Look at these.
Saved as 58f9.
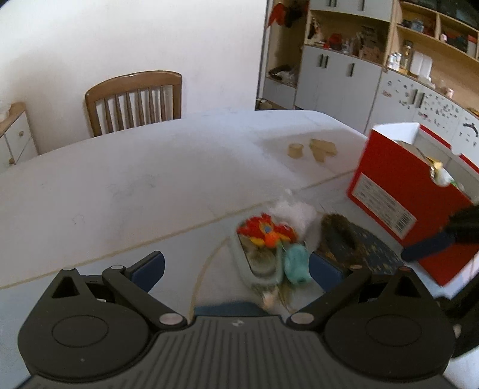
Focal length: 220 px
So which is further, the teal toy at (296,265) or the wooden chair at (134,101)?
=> wooden chair
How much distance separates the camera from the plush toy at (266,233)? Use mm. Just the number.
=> 201
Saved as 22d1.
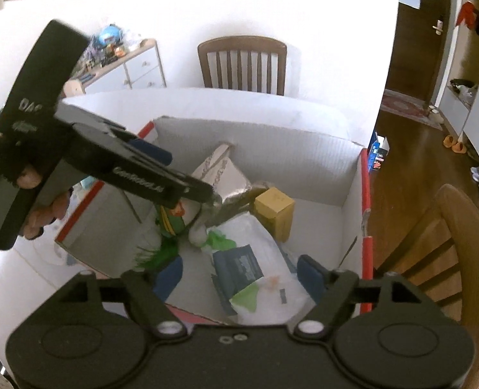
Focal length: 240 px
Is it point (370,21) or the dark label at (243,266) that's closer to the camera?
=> dark label at (243,266)
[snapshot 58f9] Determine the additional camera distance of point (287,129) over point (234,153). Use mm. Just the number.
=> 99
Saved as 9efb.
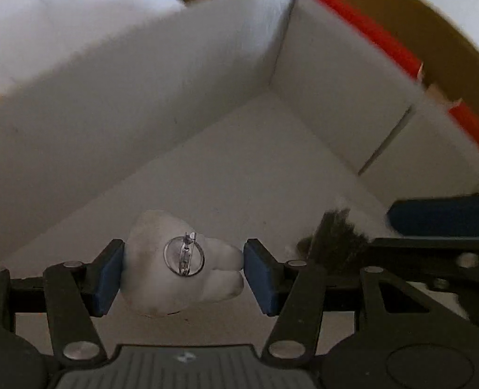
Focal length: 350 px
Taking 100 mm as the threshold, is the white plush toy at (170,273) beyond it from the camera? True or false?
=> true
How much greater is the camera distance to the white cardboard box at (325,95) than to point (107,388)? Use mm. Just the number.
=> 187
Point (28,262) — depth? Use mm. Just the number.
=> 185
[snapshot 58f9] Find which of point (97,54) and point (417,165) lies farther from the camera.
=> point (97,54)
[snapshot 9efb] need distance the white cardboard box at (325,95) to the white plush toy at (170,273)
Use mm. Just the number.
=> 168
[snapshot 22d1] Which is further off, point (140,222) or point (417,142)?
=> point (417,142)
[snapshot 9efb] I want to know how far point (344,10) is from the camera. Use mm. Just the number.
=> 179
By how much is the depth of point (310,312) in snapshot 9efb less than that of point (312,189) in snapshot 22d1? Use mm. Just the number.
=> 235
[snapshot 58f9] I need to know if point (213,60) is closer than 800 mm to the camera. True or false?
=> false
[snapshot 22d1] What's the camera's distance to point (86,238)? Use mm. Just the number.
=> 220
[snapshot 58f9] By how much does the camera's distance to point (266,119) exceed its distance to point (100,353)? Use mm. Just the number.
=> 460
